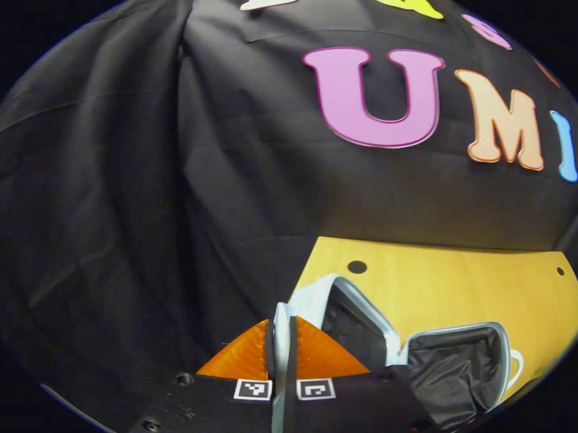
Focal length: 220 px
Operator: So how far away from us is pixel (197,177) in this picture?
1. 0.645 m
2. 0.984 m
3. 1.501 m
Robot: 1. 0.645 m
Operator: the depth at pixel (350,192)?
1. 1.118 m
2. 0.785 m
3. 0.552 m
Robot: 3. 0.552 m
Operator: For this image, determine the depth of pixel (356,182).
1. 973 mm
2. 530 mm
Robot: 2. 530 mm
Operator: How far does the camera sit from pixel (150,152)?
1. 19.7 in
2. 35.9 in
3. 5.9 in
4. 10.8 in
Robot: 1. 19.7 in
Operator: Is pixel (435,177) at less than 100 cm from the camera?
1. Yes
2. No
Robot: 1. Yes
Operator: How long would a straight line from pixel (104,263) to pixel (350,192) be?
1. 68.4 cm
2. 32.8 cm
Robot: 1. 68.4 cm
